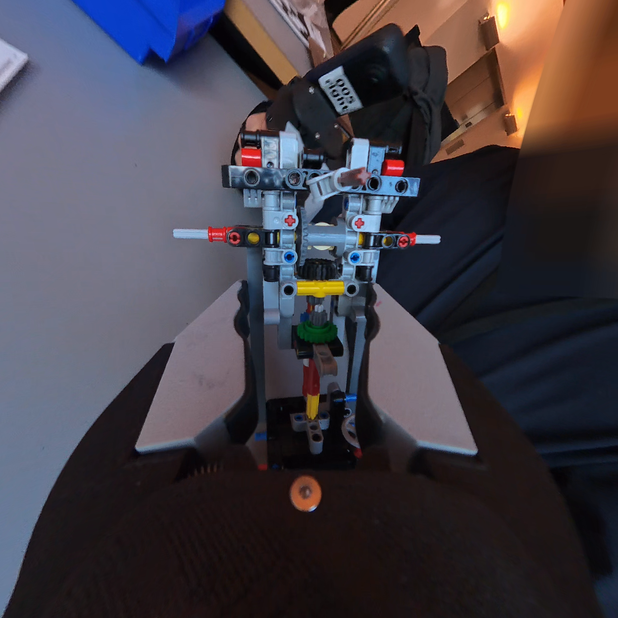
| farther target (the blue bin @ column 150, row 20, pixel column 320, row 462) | The blue bin @ column 150, row 20 |
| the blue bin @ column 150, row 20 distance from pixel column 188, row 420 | 372 mm |
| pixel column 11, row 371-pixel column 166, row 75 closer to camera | Pixel column 11, row 371 |
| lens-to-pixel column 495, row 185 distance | 346 mm |
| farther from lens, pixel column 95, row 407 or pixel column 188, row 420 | Pixel column 95, row 407 |
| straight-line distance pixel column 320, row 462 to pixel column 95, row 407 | 134 mm |
